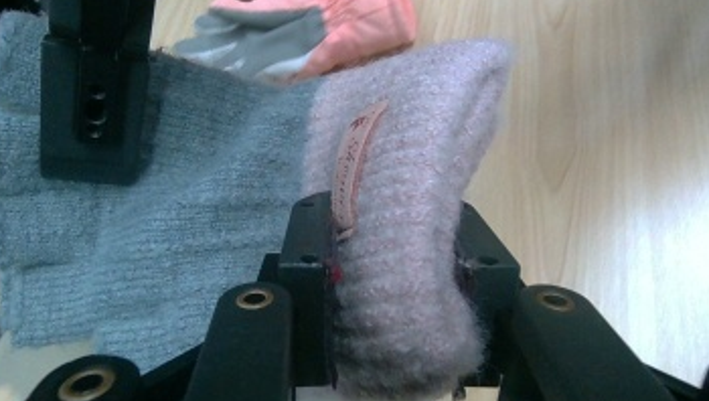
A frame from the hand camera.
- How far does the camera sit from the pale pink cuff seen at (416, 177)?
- 0.091 meters
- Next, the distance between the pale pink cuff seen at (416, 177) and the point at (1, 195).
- 0.119 meters
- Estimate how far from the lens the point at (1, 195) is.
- 0.123 meters
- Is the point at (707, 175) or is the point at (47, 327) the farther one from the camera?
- the point at (707, 175)
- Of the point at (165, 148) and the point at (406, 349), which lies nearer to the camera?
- the point at (406, 349)
